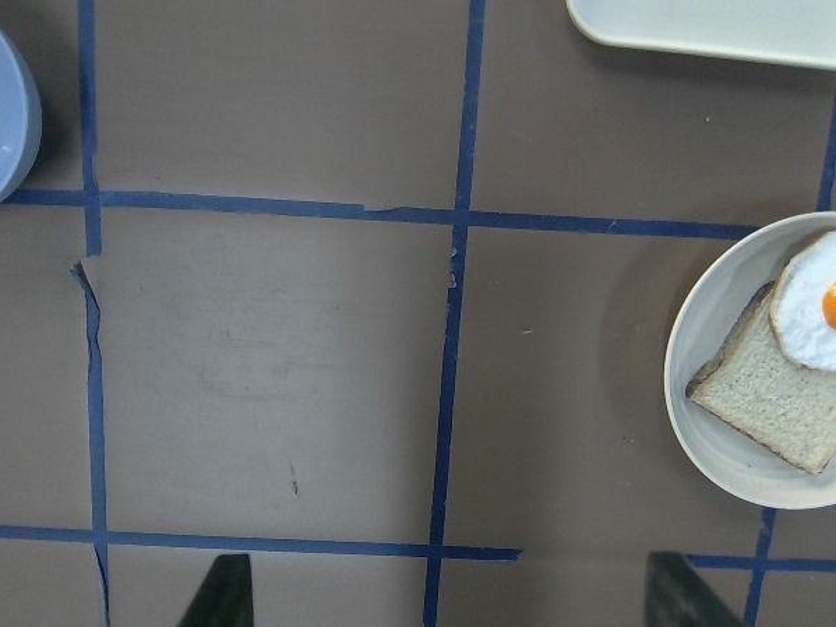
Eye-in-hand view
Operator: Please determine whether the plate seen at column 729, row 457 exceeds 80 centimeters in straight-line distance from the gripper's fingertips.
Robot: no
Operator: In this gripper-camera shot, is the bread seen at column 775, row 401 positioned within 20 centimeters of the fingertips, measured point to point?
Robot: no
